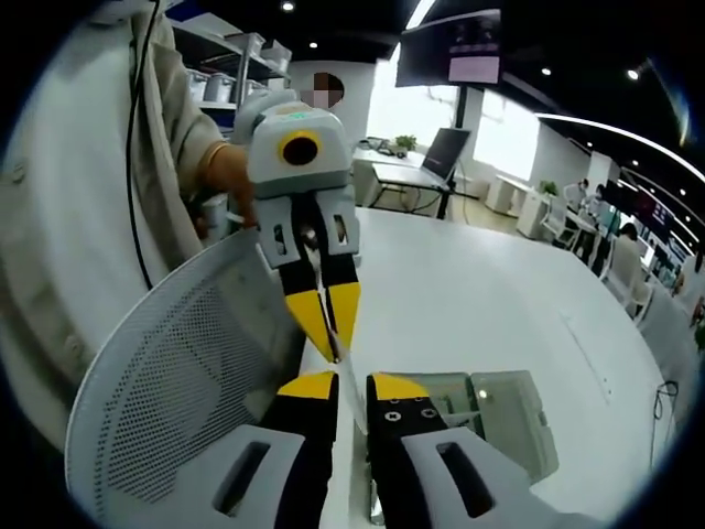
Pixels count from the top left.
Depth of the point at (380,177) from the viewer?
Looks like 757 millimeters.

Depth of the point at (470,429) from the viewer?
Looks like 181 millimeters.

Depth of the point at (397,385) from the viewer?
Looks like 92 millimeters.

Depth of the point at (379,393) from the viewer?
Looks like 86 millimeters.

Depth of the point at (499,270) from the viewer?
Looks like 523 millimeters.

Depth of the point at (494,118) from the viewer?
Looks like 3468 millimeters.

